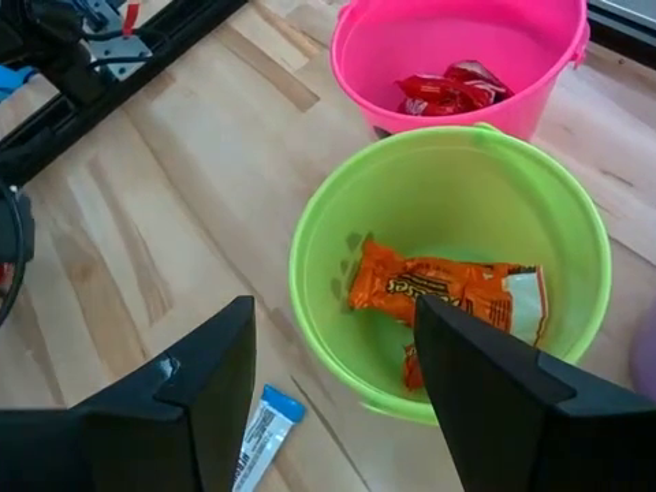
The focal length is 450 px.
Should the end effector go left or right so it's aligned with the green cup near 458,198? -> Right
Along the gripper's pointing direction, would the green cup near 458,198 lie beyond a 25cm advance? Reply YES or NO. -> NO
